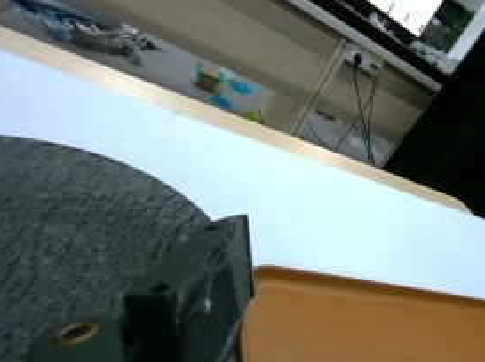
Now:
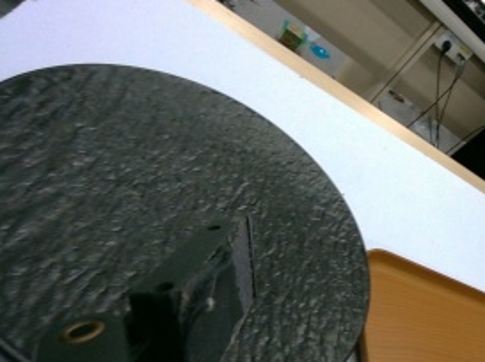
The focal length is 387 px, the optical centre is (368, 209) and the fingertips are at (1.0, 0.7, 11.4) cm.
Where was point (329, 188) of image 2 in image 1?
[197, 216]
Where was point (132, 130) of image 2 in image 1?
out of view
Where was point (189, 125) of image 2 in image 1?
[14, 182]
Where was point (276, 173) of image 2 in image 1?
[133, 212]
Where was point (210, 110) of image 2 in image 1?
[44, 163]
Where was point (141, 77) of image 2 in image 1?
out of view
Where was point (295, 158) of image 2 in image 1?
[156, 194]
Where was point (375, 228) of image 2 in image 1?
[267, 245]
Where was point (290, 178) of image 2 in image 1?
[151, 214]
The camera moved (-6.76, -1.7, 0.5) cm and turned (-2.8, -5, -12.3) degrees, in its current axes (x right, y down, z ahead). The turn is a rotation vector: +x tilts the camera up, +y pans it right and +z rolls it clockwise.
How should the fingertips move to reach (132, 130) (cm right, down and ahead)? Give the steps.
In image 1: out of view, so can't triangulate
Depth ~ 20.7 cm
Right of the camera ~ -12.8 cm
Down from the camera ~ -4.3 cm
From the fingertips = (right, down, depth) - fingertips = (-12.8, -4.3, 20.7) - (1.0, 0.7, 11.4) = (-13.8, -5.0, 9.3) cm
Between the fingers? no
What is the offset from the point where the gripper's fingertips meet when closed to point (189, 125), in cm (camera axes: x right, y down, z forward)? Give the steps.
In image 1: (14, 182)
Lens distortion: small
With the camera's turn undone = (14, 182) rotated by (2.8, 5, 12.3) degrees = (83, 99)
Disparity in x = 83 - 189 = -106 px
Pixels from centre = 83 - 368 = -285 px
Depth = (focal length * move right - pixels from centre * move ahead) / disparity = (387 * (-6.76) - (-285) * 0.5) / (-106) = (-2616.12 - (-142.5)) / (-106) = -2473.62 / (-106) = 23.3 cm
Right of the camera = (x - centre x) * depth / focal length = (189 - 368) * 23.3 / 387 = -10.8 cm
Down from the camera = (y - centre y) * depth / focal length = (125 - 209) * 23.3 / 387 = -5.1 cm
From the fingertips = (right, down, depth) - fingertips = (-10.8, -5.1, 23.3) - (1.0, 0.7, 11.4) = (-11.8, -5.8, 11.9) cm
Between the fingers? no
